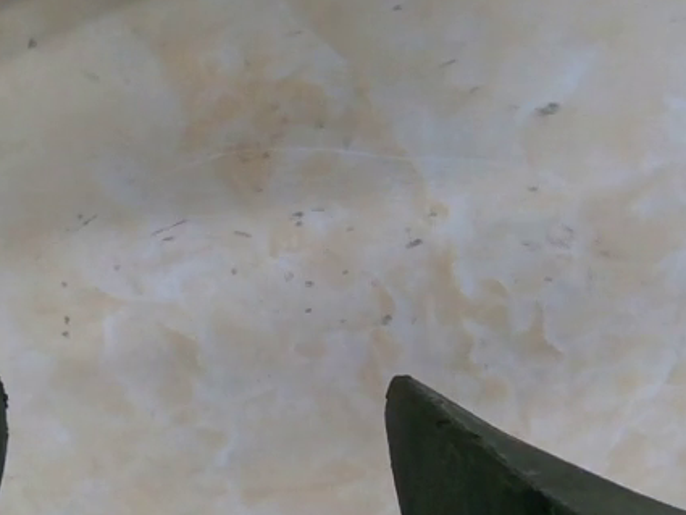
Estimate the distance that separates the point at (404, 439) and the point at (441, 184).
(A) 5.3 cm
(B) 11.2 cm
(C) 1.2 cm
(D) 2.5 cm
B
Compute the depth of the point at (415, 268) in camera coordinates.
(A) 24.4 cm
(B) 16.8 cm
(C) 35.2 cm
A
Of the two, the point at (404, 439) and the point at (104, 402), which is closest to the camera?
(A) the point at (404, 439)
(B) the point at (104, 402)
A
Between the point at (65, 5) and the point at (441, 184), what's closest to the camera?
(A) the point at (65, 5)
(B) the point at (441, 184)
A
